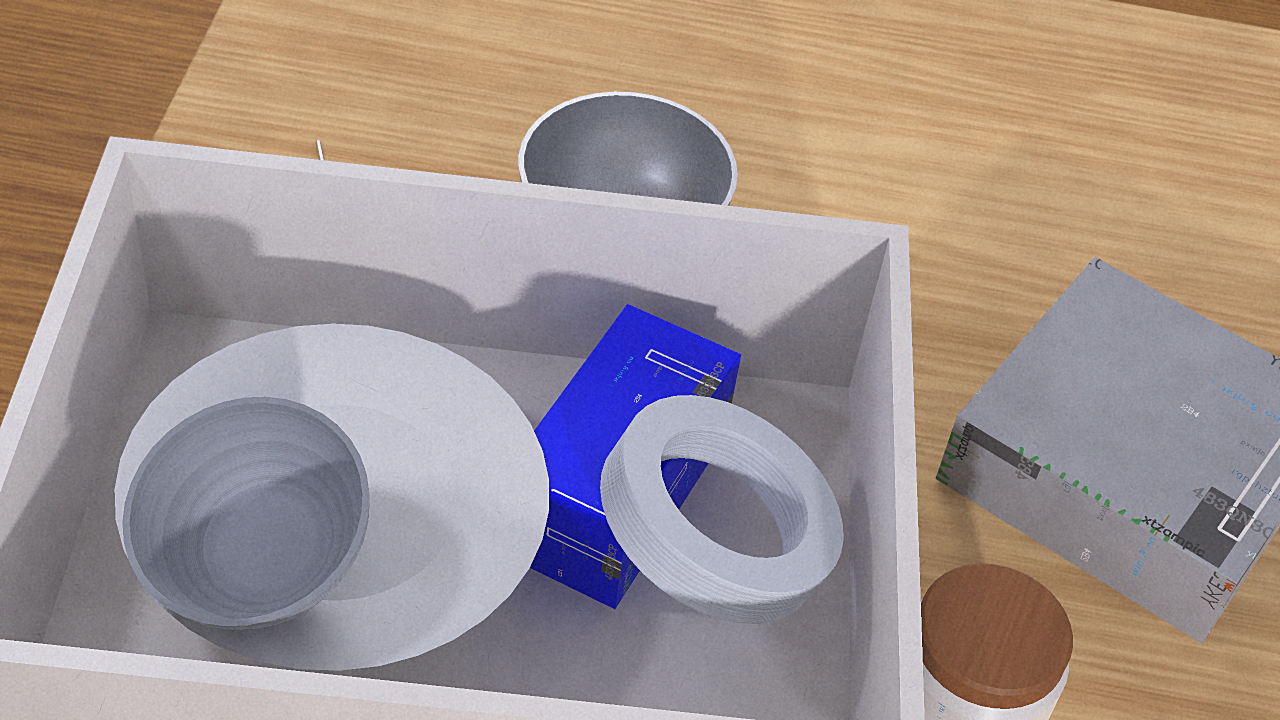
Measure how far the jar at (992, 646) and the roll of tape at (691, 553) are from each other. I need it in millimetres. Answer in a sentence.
From the jar at (992, 646) to the roll of tape at (691, 553) it is 136 millimeters.

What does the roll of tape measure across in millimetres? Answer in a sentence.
The breadth of the roll of tape is about 110 millimeters.

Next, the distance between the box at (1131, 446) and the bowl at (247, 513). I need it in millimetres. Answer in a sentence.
The real-world distance between the box at (1131, 446) and the bowl at (247, 513) is approximately 437 millimeters.

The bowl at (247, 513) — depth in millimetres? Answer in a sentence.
Seen from the camera, the bowl at (247, 513) lies at a depth of 838 millimeters.

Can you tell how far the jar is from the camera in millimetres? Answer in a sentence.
From the lens, the jar is about 814 millimeters away.

